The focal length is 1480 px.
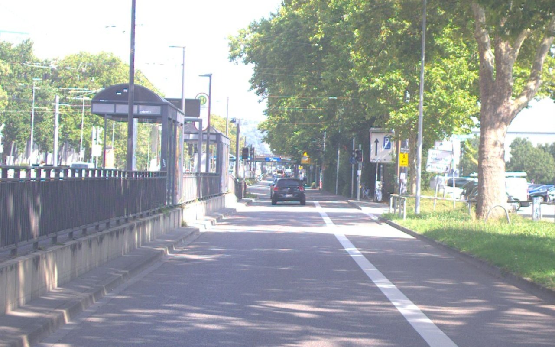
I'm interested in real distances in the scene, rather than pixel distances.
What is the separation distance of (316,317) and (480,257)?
37.6 ft

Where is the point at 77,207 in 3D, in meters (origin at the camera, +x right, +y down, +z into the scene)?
(-2.57, 0.44, 19.12)

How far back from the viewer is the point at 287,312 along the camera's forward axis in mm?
16184

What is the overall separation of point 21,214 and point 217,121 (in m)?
38.7

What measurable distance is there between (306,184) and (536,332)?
62.2 m

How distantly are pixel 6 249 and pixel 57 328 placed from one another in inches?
45.3

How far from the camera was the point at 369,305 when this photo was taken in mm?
17047

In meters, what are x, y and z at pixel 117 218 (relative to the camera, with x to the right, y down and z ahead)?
(-2.51, 0.70, 23.25)

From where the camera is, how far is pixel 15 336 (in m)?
12.6

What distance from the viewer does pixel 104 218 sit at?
21.9 m

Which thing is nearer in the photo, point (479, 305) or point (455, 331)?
point (455, 331)

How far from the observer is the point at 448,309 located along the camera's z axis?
1686 cm

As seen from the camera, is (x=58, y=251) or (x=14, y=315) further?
(x=58, y=251)

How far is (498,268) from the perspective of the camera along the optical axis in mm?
24001

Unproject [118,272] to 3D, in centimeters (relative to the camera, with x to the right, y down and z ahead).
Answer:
(-217, 135, 2030)

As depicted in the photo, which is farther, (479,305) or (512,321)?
(479,305)

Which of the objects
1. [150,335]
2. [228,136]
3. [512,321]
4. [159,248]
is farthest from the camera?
[228,136]

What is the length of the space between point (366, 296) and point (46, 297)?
14.1ft

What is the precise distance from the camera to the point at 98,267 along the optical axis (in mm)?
20335

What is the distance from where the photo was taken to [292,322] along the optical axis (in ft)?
49.9

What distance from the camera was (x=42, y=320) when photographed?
1391cm

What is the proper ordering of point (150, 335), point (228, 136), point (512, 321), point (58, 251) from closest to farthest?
point (150, 335)
point (512, 321)
point (58, 251)
point (228, 136)

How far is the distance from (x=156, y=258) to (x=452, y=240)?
981 centimetres
